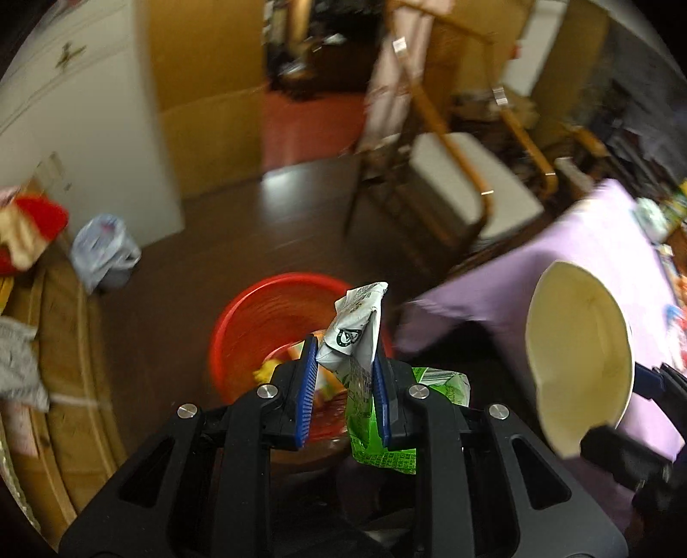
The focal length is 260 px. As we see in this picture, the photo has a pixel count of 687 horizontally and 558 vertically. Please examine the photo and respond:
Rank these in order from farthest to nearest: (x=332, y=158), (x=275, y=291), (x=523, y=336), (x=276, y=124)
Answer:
1. (x=276, y=124)
2. (x=332, y=158)
3. (x=275, y=291)
4. (x=523, y=336)

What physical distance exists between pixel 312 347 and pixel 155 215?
43.80 inches

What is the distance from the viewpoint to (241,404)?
0.069m

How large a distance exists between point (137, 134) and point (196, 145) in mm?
533

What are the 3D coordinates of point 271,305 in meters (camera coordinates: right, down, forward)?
(-0.102, 0.044, 0.361)

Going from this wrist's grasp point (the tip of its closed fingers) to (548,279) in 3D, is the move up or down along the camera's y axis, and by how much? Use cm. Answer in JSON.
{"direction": "up", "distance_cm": 3.2}

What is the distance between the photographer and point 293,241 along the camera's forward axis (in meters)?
1.100

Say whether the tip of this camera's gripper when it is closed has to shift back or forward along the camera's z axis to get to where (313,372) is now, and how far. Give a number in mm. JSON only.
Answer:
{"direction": "back", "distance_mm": 32}

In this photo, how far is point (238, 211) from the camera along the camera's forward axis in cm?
116.3

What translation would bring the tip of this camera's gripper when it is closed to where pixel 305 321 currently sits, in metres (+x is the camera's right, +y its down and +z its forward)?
(-0.061, 0.039, 0.279)

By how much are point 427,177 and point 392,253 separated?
0.498 meters

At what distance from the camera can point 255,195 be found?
4.119 feet

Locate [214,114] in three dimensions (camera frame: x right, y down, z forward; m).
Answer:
(-0.631, -0.781, 1.006)

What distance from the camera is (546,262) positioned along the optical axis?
173 millimetres

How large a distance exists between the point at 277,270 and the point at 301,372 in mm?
946

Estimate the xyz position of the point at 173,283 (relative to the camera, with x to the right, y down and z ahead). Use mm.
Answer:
(-659, 33, 871)

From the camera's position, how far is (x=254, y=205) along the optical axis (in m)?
1.206

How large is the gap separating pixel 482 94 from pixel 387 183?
1958 millimetres

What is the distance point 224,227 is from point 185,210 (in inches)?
10.75

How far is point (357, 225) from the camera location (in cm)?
120.7

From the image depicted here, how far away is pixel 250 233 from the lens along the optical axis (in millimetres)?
1090

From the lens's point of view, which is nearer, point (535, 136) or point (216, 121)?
point (216, 121)

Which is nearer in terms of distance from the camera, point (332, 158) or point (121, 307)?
point (121, 307)

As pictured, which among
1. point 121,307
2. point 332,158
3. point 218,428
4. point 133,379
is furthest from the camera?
point 332,158

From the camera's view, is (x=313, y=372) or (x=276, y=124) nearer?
(x=313, y=372)

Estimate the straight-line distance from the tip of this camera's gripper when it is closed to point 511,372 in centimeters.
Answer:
21.9

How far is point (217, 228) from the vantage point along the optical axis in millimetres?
1070
